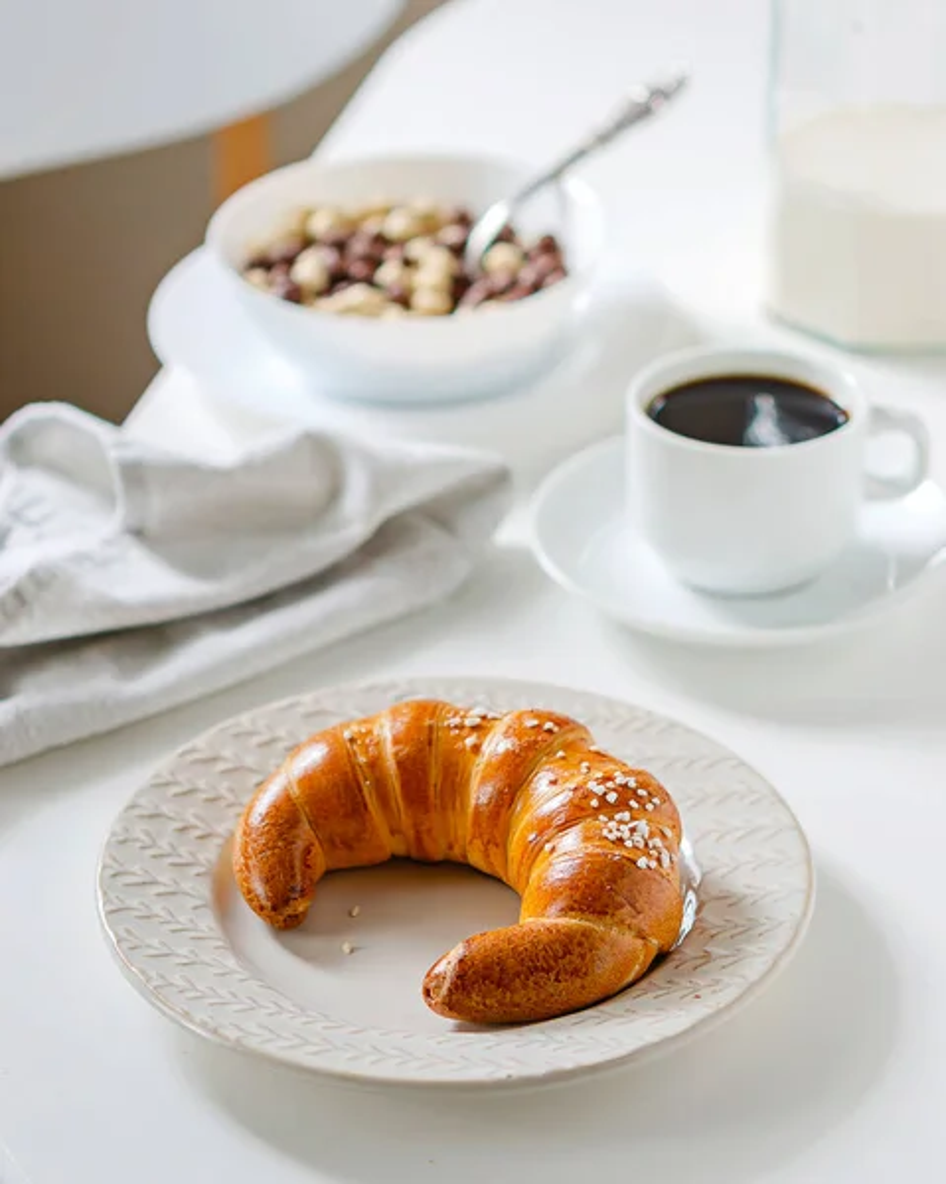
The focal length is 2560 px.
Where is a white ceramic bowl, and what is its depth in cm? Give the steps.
Pixel: (415, 342)
Opposite edges: (210, 251), (585, 302)
Apparent size = √((585 - 210)² + (302 - 251)²) = 378 px
Real size ≈ 14.6 cm
Depth = focal length · real size / apparent size = 2560 · 14.6 / 378 = 98.9 cm
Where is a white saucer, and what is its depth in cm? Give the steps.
Pixel: (484, 423)
Opposite edges: (157, 352), (686, 340)
Apparent size = √((686 - 157)² + (352 - 340)²) = 529 px
Real size ≈ 21.0 cm
Depth = focal length · real size / apparent size = 2560 · 21.0 / 529 = 101.6 cm
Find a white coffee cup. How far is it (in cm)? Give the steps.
Pixel: (757, 486)
Opposite edges: (627, 494), (927, 458)
Apparent size = √((927 - 627)² + (494 - 458)²) = 302 px
Real size ≈ 10.1 cm
Depth = focal length · real size / apparent size = 2560 · 10.1 / 302 = 85.6 cm
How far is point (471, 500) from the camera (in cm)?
90.9
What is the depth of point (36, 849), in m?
0.777
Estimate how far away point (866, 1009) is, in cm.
71.2
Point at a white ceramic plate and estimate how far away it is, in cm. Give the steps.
Pixel: (431, 910)
Opposite edges: (105, 916), (810, 898)
Apparent size = √((810 - 105)² + (916 - 898)²) = 705 px
Real size ≈ 19.9 cm
Depth = focal length · real size / apparent size = 2560 · 19.9 / 705 = 72.3 cm
